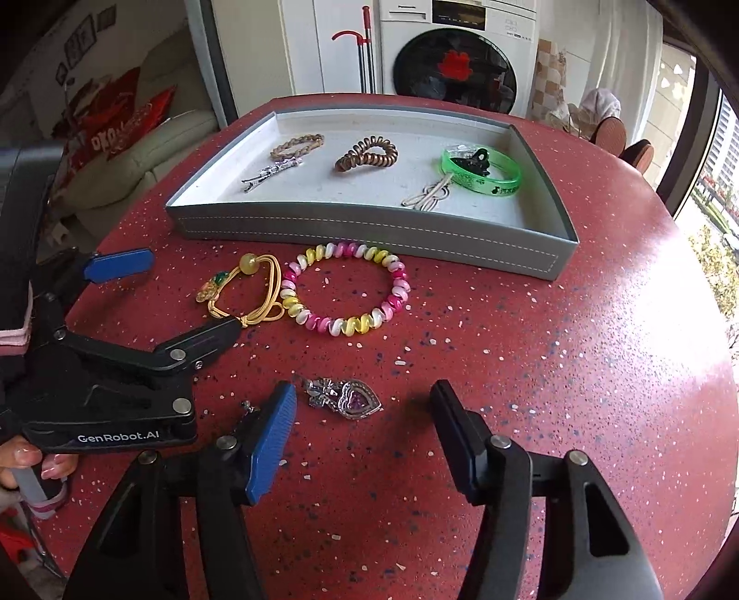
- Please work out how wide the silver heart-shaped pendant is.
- 1.5 cm
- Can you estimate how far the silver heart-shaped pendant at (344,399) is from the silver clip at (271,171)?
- 21.6 cm
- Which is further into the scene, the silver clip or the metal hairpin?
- the silver clip
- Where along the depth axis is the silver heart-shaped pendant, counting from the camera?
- 12.3 cm
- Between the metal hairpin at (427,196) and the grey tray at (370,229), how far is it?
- 7.0 cm
